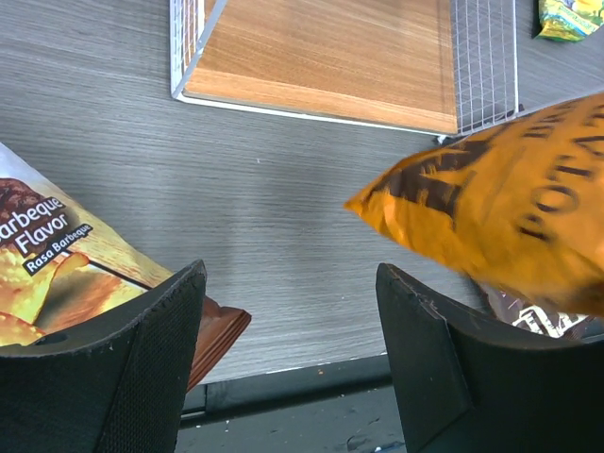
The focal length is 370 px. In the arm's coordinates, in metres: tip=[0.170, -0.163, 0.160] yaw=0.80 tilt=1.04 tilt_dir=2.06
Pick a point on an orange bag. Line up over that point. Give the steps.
Orange bag: pixel (502, 205)
Where the gripper would land: (203, 267)
Gap right in the picture ≈ 0.068 m
Gap up in the picture ≈ 0.027 m
Picture right, in the arm's axes = (cos(yaw), sin(yaw)) = (cos(0.80), sin(0.80)) = (0.697, 0.717)
Picture up, in the arm's axes = (-sin(yaw), cos(yaw)) = (-0.717, 0.697)
Move = gap right × picture right + gap up × picture up = 0.068 × (0.697, 0.717) + 0.027 × (-0.717, 0.697) = (0.028, 0.068) m
Goal = tip + move = (0.170, -0.163) + (0.028, 0.068) = (0.198, -0.095) m
Length of the move = √(0.028² + 0.068²) = 0.074 m
Lined up before moving (within 0.02 m)? 0.074 ≥ 0.02, so no
